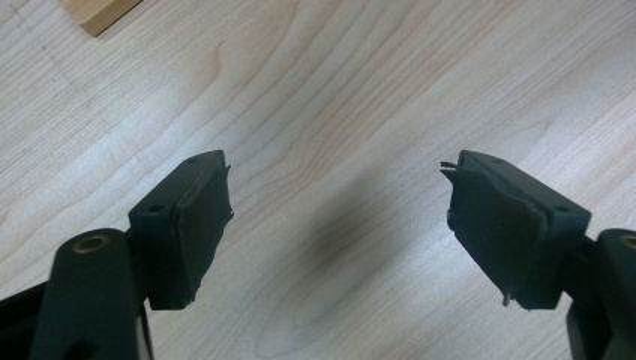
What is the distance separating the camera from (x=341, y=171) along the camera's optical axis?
155 mm

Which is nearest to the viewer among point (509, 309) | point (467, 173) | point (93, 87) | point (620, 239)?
point (620, 239)

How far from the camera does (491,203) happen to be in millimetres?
86

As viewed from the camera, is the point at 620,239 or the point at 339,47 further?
the point at 339,47

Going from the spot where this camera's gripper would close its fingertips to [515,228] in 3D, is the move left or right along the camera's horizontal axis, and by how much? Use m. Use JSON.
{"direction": "right", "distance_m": 0.043}

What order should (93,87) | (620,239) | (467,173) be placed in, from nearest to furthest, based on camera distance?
(620,239)
(467,173)
(93,87)

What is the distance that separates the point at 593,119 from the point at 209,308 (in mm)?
201

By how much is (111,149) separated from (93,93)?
3.1cm

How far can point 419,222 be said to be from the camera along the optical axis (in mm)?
151

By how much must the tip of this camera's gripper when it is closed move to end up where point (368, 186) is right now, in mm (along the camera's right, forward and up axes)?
(19, 46, -8)

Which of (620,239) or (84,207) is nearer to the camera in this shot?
(620,239)

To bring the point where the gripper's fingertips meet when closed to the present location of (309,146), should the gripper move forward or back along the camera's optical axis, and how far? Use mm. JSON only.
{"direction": "forward", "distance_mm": 49}

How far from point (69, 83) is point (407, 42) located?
173 millimetres

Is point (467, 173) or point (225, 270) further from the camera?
point (225, 270)

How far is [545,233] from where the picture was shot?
0.070 metres

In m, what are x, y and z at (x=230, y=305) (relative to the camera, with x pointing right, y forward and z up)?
(-0.041, 0.151, -0.058)

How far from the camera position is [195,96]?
0.162 meters

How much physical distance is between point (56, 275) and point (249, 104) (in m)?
0.115

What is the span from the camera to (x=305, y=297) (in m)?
0.150

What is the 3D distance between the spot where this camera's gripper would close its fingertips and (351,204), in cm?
5.0

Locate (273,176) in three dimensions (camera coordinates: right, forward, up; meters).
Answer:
(-0.021, 0.156, 0.002)

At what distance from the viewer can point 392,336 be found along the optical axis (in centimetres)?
14.6

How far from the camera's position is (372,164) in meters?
0.155

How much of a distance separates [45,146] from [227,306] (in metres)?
0.123

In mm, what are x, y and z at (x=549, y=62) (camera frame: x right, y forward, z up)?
(112, 157, 57)

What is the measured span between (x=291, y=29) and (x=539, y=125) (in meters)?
0.129

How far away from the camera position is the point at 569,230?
0.069 m
